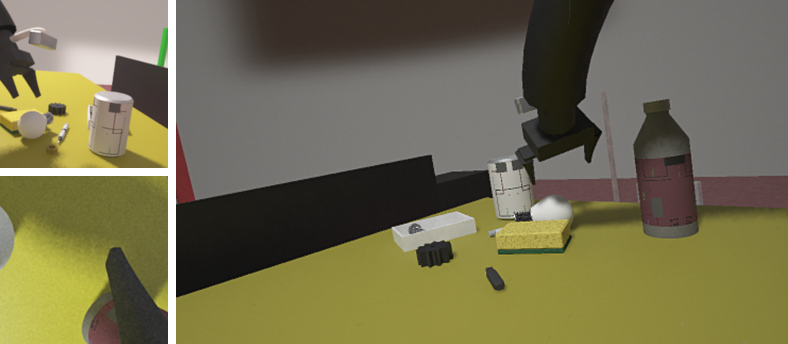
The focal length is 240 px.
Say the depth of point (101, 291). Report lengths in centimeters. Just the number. 21.5
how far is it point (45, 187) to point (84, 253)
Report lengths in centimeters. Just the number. 6.5
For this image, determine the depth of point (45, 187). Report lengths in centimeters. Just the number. 17.8
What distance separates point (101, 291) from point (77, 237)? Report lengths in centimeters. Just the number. 5.6
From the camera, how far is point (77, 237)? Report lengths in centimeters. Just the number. 19.6
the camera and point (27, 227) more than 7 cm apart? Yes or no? yes
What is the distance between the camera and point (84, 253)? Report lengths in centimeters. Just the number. 20.2
